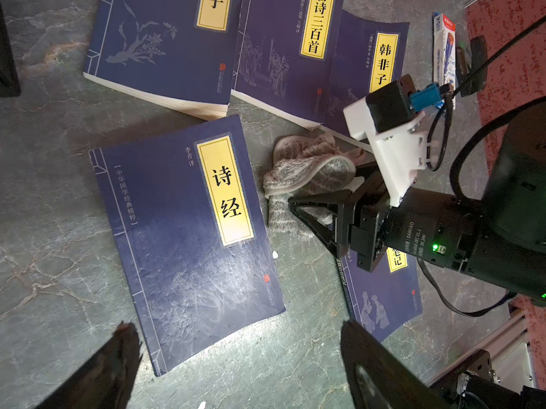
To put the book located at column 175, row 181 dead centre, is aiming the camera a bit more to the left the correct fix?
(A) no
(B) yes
B
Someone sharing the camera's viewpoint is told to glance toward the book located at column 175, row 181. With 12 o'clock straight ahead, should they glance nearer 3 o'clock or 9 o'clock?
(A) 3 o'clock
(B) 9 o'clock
B
